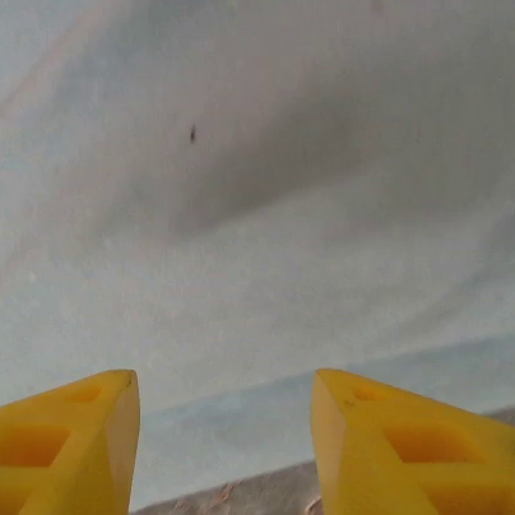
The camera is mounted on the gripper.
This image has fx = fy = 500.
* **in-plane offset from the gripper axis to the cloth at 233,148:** right 0.003 metres and up 0.026 metres
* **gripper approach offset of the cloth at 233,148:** 0.061 metres
